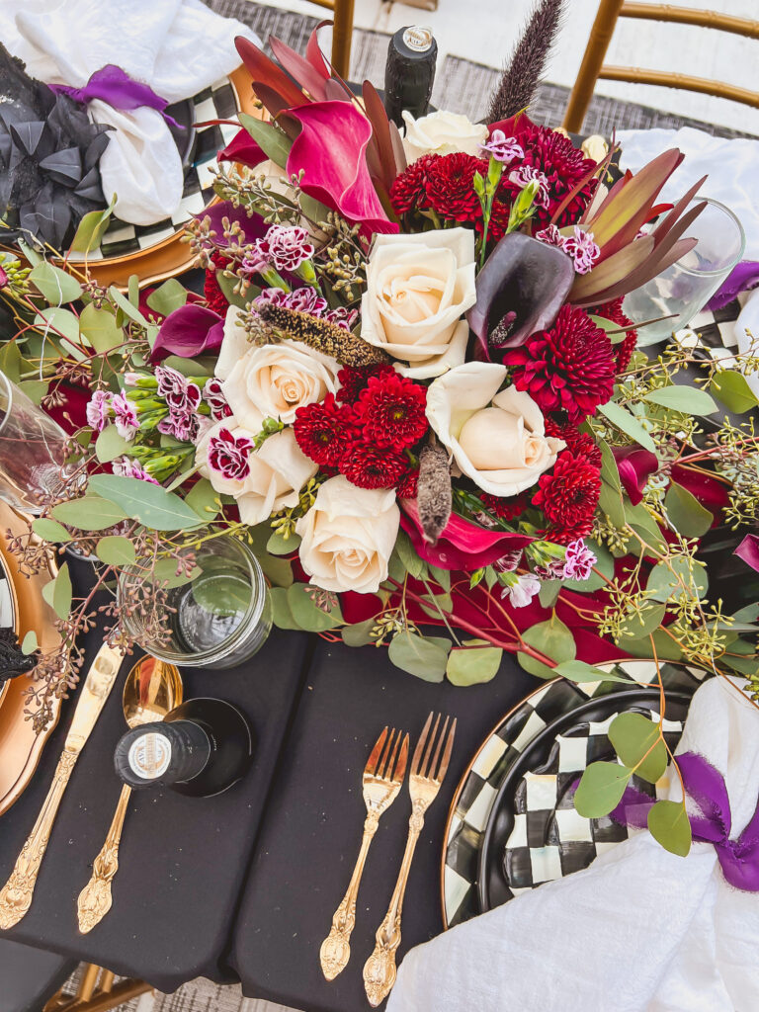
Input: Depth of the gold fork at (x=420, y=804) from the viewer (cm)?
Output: ~53.6 cm
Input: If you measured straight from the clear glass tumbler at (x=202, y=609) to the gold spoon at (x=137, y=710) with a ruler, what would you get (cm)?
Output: ~7.7 cm
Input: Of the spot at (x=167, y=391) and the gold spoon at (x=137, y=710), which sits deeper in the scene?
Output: the gold spoon at (x=137, y=710)
